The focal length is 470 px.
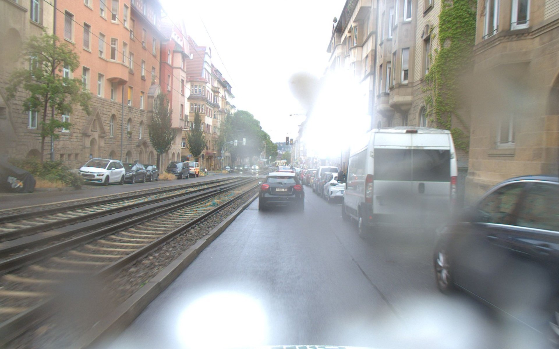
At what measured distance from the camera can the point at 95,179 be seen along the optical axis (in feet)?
96.9

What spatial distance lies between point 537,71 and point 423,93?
35.2 ft

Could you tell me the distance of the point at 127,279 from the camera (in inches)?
245

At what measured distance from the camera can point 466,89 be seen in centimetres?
2114

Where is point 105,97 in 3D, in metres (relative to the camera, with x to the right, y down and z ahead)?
(-15.87, -6.30, 41.72)

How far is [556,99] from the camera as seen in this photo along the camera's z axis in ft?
39.5

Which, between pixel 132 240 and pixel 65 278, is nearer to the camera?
pixel 65 278

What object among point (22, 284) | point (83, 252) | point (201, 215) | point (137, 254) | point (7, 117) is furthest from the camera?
point (7, 117)

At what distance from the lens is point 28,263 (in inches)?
280

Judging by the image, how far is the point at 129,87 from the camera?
4777 centimetres

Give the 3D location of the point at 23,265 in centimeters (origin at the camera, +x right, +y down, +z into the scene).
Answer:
(-388, 134, 701)

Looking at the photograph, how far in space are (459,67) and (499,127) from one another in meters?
6.30

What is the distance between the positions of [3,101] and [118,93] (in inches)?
743

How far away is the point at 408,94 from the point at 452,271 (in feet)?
68.8

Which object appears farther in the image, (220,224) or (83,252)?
(220,224)

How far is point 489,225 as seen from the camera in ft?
16.6

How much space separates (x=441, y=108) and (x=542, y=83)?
8618 millimetres

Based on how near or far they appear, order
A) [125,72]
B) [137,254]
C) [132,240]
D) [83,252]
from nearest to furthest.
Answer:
[137,254], [83,252], [132,240], [125,72]

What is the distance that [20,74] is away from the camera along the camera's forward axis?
28.4 meters

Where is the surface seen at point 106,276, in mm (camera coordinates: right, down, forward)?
(-2419, 1364, 6424)

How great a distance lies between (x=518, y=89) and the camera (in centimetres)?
1441

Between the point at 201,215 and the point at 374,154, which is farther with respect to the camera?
the point at 201,215

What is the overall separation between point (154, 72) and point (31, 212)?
4623 centimetres
